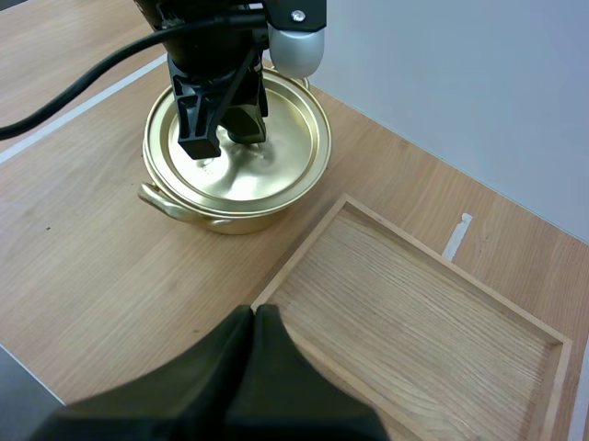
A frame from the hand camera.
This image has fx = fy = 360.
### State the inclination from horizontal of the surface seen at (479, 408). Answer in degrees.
about 0°

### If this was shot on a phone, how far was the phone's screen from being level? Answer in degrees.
about 31°

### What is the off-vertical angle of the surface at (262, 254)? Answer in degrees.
about 90°

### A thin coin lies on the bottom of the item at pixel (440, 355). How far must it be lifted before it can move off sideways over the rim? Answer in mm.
about 17 millimetres

